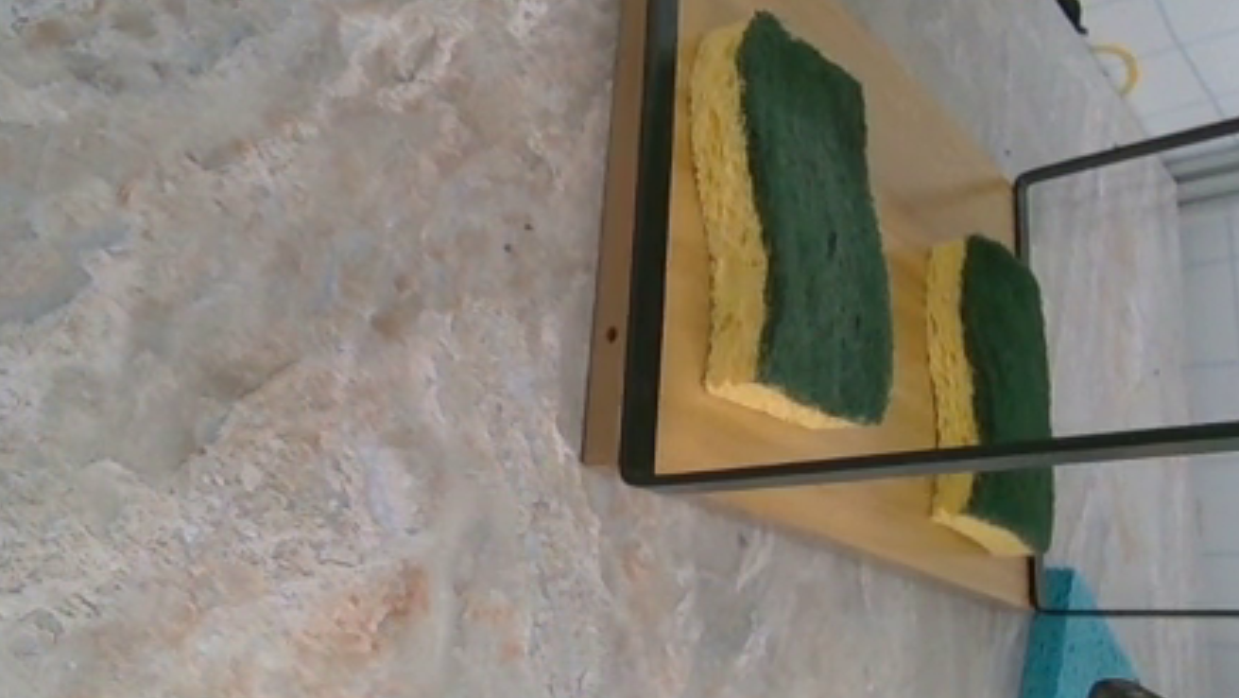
The overall length of the floor sponge at x=798, y=282 works out to 12 centimetres.
